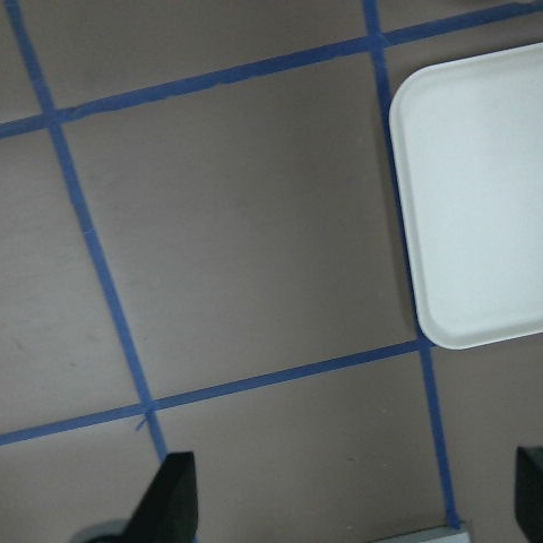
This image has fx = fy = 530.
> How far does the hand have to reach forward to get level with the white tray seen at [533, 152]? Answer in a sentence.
Only counting the approach direction, the white tray is forward of the fingertip plane by 10.2 in.
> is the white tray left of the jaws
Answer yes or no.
no
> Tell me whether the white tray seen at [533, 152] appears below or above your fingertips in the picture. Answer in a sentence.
In the picture, the white tray seen at [533, 152] is above the fingertips.
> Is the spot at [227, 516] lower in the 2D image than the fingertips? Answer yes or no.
Yes.
